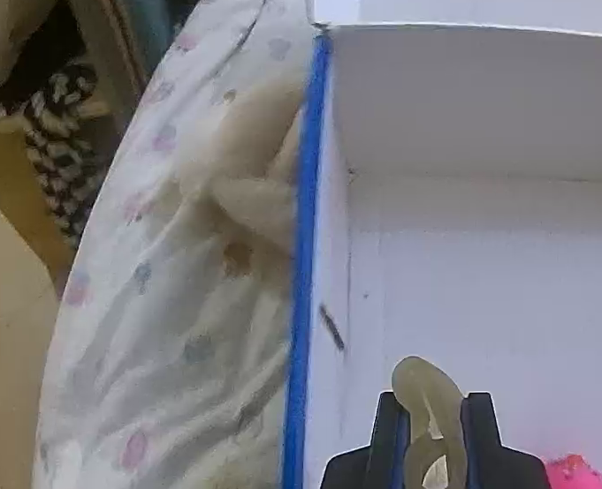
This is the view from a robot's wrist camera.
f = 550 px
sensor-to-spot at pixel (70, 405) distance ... 317 millimetres
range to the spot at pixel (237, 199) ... 336 millimetres
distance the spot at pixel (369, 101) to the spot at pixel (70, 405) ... 256 millimetres
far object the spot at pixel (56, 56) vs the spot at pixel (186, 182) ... The spot at pixel (56, 56)
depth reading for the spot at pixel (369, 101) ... 265 millimetres
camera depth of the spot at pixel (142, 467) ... 282 millimetres
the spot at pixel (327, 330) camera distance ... 230 millimetres
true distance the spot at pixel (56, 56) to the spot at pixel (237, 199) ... 467 millimetres
